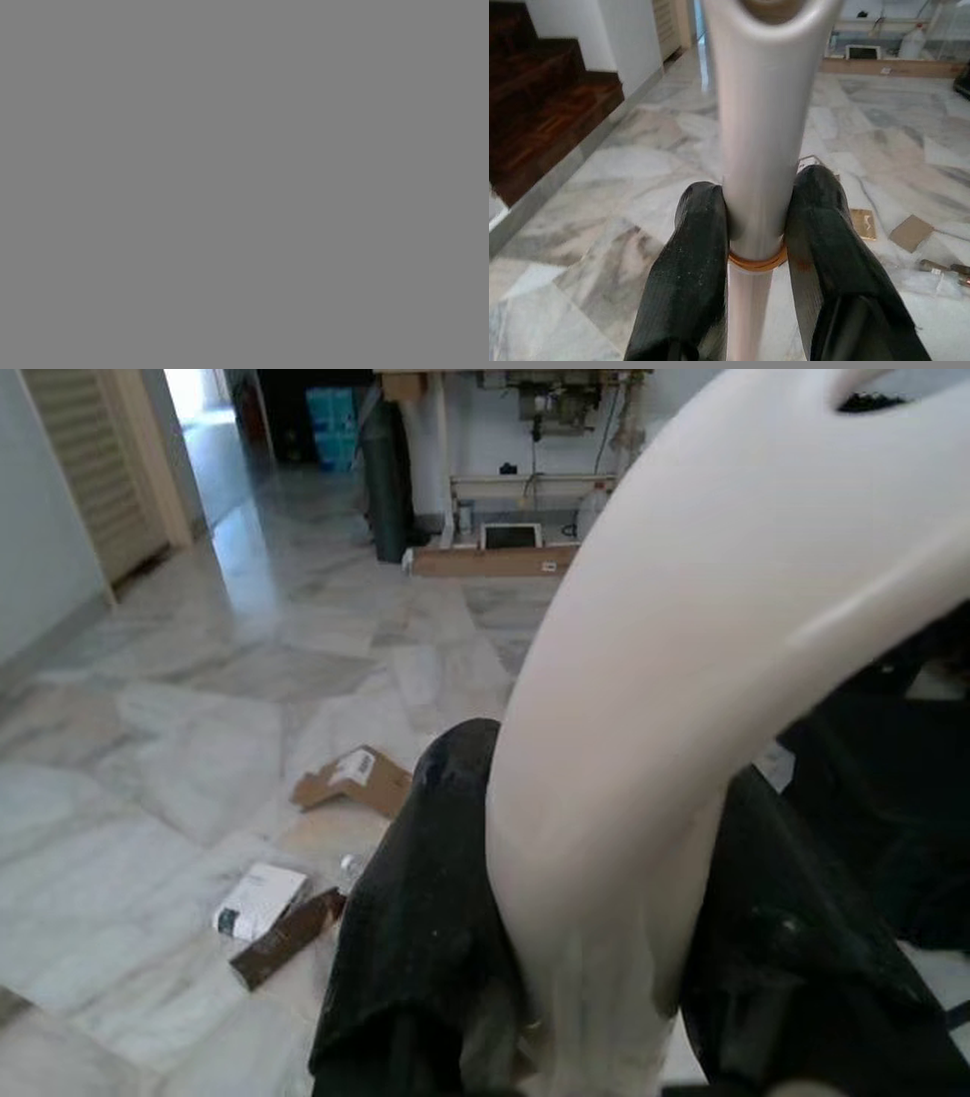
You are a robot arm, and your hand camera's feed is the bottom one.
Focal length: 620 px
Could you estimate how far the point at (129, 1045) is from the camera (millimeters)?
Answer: 848 mm
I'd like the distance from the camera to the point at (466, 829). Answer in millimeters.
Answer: 64 mm
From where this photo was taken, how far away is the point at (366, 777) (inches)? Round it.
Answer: 48 in
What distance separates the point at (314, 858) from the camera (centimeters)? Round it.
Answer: 112 cm
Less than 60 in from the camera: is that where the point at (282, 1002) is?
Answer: yes
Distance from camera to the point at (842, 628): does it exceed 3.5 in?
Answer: no
